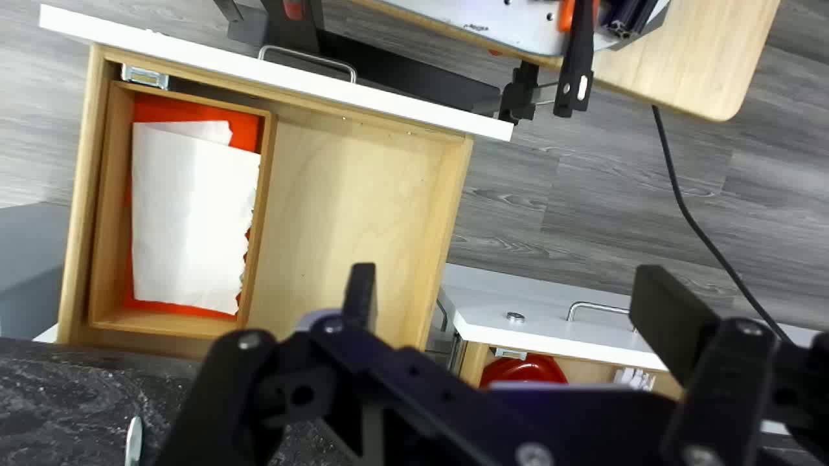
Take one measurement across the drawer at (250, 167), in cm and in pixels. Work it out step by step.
Physical size ≈ 32.2 cm
Edge pixels: (204, 351), (277, 65)
Apparent size = √((277 − 204)² + (351 − 65)²) = 295 px
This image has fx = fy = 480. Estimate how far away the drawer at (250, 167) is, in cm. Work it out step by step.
Depth = focal length × physical size ÷ apparent size = 480 × 32.2 ÷ 295 = 52.4 cm
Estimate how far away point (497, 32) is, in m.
0.421
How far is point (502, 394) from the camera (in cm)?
9.6
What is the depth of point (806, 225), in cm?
157.6
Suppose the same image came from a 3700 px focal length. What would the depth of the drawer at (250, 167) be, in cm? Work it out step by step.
Depth = focal length × physical size ÷ apparent size = 3700 × 32.2 ÷ 295 = 403.9 cm
